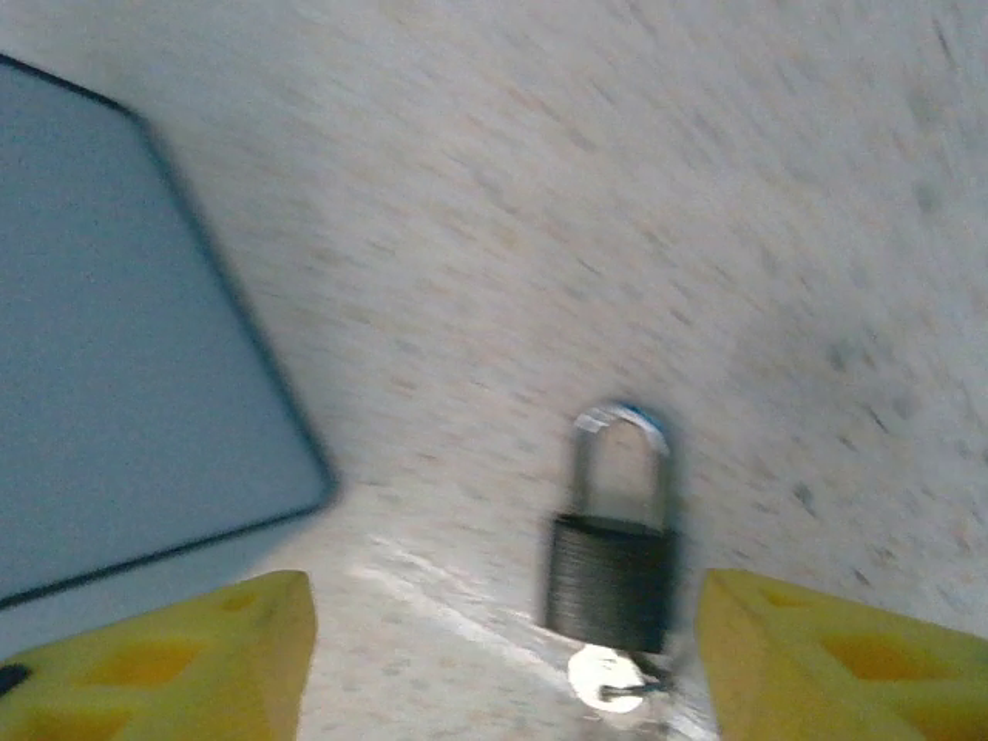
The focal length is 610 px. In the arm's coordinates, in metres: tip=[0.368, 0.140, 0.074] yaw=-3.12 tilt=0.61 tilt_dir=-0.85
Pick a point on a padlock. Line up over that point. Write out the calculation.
Padlock: pixel (613, 568)
Spot straight below the gripper: (606, 515)
Gap right in the image ~ 0.003 m
Gap up in the image ~ -0.012 m
Image right, in the arm's axes = (cos(yaw), sin(yaw)) = (cos(-3.12), sin(-3.12)) = (-1.000, -0.022)
Image up, in the arm's axes = (-sin(yaw), cos(yaw)) = (0.022, -1.000)
Move = gap right * image right + gap up * image up = 0.003 * (-1.000, -0.022) + (-0.012) * (0.022, -1.000) = (-0.003, 0.012) m
Target = tip + move = (0.368, 0.140) + (-0.003, 0.012) = (0.365, 0.152) m
Length of the move = sqrt((-0.003)**2 + 0.012**2) = 0.012 m
Already lined up (within 0.02 m)? 0.012 < 0.02, so yes
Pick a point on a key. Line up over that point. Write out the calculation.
Key: pixel (604, 676)
Spot straight below the gripper: (606, 515)
Gap right in the image ~ -0.001 m
Gap up in the image ~ -0.041 m
Image right, in the arm's axes = (cos(yaw), sin(yaw)) = (cos(-3.12), sin(-3.12)) = (-1.000, -0.022)
Image up, in the arm's axes = (-sin(yaw), cos(yaw)) = (0.022, -1.000)
Move = gap right * image right + gap up * image up = -0.001 * (-1.000, -0.022) + (-0.041) * (0.022, -1.000) = (0.000, 0.041) m
Target = tip + move = (0.368, 0.140) + (0.000, 0.041) = (0.368, 0.181) m
Length of the move = sqrt(0.000**2 + 0.041**2) = 0.041 m
Already lined up (within 0.02 m)? 0.041 >= 0.02, so no
